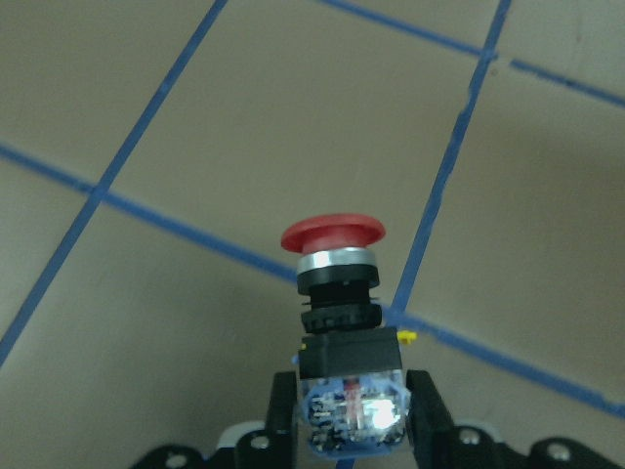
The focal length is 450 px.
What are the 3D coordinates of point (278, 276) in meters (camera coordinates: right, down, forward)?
(-0.029, 0.032, 0.341)

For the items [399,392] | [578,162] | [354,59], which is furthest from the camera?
[354,59]

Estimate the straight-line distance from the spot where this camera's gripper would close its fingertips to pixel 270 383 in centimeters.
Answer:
16.7

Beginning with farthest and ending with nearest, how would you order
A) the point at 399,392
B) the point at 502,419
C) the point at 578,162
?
the point at 578,162
the point at 502,419
the point at 399,392

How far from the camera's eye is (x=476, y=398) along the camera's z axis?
31.2cm

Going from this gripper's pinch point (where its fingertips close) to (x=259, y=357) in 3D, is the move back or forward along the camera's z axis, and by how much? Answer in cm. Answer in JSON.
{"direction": "forward", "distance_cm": 16.0}

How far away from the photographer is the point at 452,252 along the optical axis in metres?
0.349

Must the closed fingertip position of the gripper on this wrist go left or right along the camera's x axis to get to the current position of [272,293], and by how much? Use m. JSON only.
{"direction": "left", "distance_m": 0.045}

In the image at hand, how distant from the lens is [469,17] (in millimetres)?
437

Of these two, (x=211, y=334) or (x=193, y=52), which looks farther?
(x=193, y=52)

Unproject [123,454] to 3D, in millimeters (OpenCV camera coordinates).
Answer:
(-128, 146, 297)

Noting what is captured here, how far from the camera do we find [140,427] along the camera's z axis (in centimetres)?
30.3

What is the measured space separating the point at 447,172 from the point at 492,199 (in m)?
0.042

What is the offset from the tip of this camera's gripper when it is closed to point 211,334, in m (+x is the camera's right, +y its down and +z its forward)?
(-0.088, 0.014, 0.165)

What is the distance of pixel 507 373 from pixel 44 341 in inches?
13.01

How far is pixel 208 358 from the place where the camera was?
319mm

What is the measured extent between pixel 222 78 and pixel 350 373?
34.2 centimetres

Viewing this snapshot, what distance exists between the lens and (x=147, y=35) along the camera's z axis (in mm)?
430

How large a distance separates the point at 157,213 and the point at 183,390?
138 millimetres

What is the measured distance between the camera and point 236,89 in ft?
1.332

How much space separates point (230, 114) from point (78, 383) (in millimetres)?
242

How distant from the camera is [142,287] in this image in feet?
1.110

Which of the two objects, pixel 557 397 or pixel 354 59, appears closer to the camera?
pixel 557 397

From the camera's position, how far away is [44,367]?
0.316 m

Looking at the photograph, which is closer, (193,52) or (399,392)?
(399,392)

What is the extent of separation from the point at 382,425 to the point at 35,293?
0.305m

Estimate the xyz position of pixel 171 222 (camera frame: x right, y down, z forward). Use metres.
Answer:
(-0.116, -0.009, 0.360)
